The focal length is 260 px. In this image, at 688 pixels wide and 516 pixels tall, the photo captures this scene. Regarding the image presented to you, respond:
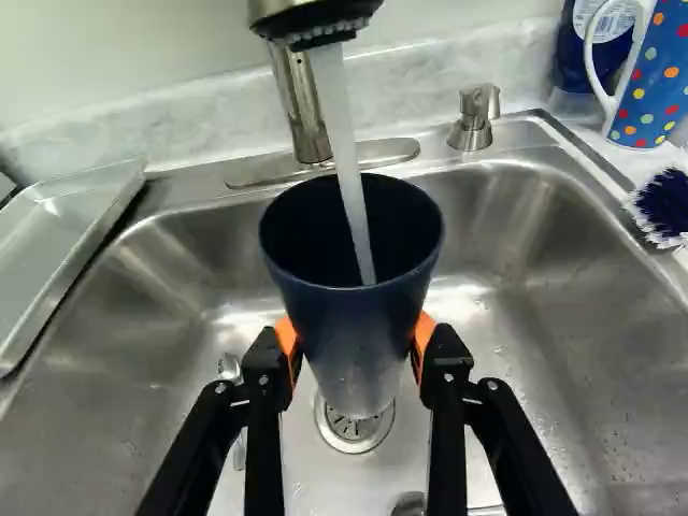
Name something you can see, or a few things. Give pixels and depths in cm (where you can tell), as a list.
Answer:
- cup [349,305]
- sink [560,280]: 24.9 cm

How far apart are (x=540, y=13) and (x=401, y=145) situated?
0.216 metres

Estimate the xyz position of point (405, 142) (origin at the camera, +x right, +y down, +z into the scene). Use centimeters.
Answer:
(6.4, -15.5, 30.9)

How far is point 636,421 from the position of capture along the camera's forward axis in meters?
0.185

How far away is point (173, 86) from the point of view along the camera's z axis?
321 millimetres

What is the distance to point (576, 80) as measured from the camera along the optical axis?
27.1 cm

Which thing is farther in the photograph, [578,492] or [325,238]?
[578,492]

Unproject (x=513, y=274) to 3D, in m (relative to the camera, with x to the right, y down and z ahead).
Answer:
(0.201, 0.008, 0.317)

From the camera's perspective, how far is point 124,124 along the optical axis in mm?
337

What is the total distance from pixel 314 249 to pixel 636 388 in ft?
0.845

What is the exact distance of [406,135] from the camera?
1.054 ft

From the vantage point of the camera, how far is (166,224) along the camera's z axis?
0.313m

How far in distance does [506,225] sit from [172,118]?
1.487ft

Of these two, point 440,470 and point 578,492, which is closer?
point 440,470

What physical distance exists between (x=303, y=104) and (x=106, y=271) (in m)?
0.275

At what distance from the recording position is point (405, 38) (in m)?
0.299

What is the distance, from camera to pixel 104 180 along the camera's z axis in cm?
35.4

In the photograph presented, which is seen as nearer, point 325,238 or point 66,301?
point 325,238
